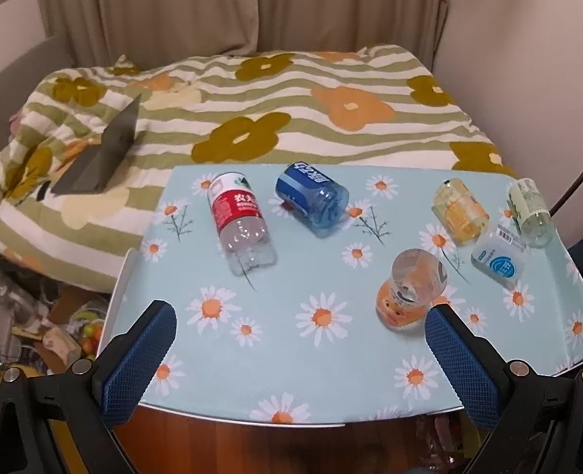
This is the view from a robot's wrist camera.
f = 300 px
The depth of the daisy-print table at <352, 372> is 300 mm.
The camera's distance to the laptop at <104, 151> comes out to 677 mm.
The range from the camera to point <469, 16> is 869 mm.
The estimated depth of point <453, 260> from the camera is 380 mm.
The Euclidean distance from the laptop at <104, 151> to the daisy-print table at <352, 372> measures 793 mm.
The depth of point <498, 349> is 294 mm.
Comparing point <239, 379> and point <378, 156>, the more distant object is point <378, 156>.
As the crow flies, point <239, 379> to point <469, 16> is 1536 mm.
